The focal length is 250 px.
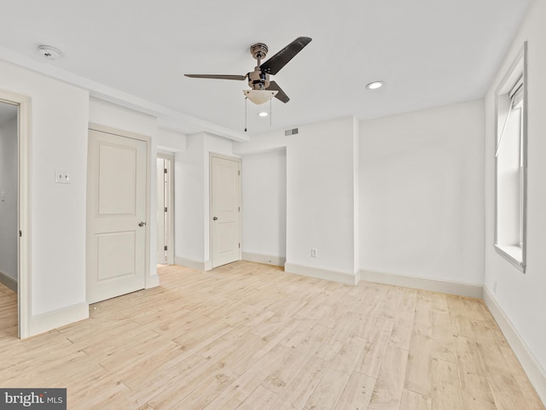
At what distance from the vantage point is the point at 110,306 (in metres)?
2.91

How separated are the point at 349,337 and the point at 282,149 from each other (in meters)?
3.40

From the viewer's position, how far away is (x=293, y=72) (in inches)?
97.3

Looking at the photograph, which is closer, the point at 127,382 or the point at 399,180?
the point at 127,382

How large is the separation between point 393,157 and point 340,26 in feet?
7.71

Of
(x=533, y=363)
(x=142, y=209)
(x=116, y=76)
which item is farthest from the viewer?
(x=142, y=209)

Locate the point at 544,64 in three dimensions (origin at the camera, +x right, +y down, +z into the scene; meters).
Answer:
(1.73, -0.89, 1.57)

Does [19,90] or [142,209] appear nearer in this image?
[19,90]

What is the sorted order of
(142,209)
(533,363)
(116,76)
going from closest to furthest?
(533,363) → (116,76) → (142,209)

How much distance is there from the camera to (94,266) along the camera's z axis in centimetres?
297

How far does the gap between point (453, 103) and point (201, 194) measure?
4035 millimetres

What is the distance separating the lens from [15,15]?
1.73 metres

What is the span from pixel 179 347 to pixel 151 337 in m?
0.35

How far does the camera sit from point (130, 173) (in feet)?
10.8

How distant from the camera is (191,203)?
15.0 feet

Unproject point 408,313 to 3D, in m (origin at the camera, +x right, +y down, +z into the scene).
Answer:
(1.51, 1.21, 2.75)

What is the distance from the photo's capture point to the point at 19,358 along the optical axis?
1.94 metres

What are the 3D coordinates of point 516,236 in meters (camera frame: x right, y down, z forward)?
(2.54, 0.32, 2.57)

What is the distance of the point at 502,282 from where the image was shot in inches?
96.7

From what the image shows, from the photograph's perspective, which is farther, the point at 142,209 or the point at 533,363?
the point at 142,209

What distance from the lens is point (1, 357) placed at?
194 cm

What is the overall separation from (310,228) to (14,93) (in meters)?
3.79

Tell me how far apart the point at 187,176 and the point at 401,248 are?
384 cm
